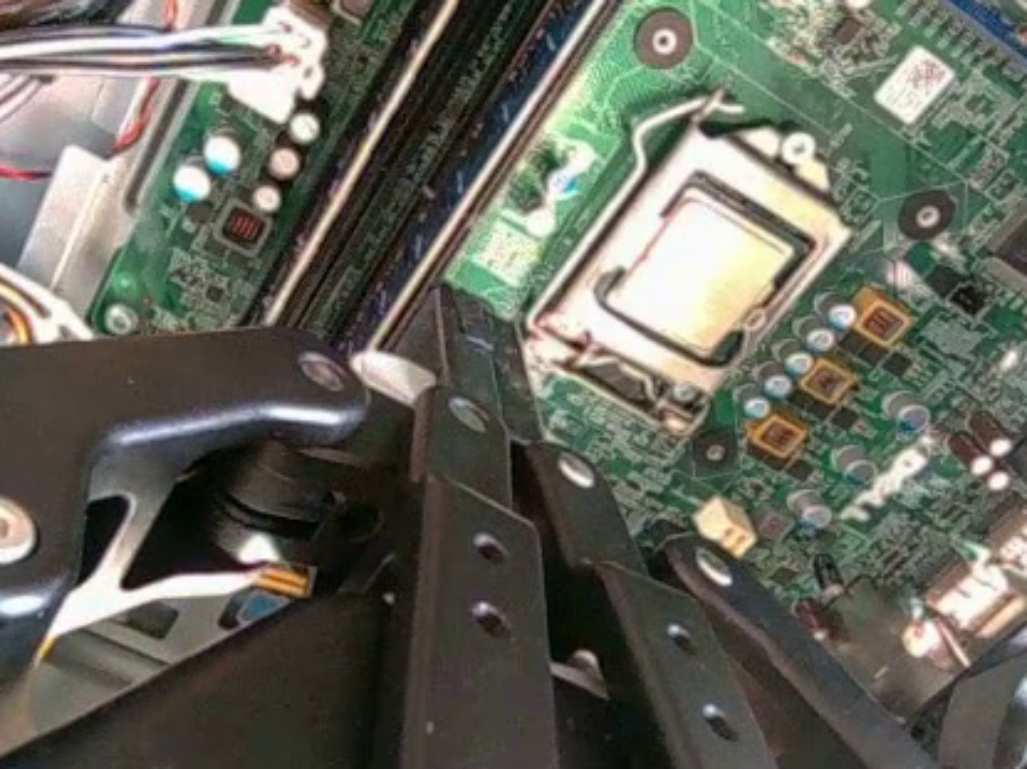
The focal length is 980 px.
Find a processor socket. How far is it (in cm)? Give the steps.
Position in the image: (716, 236)
Opposite edges: (616, 395), (776, 131)
Apparent size = sqrt((776 - 616)^2 + (395 - 131)^2) = 309 px
Physical size ≈ 7.2 cm
Distance = focal length * physical size / apparent size = 980 * 7.2 / 309 = 22.8 cm
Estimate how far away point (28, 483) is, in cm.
8.0
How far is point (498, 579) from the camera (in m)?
0.091
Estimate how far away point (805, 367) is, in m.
0.235
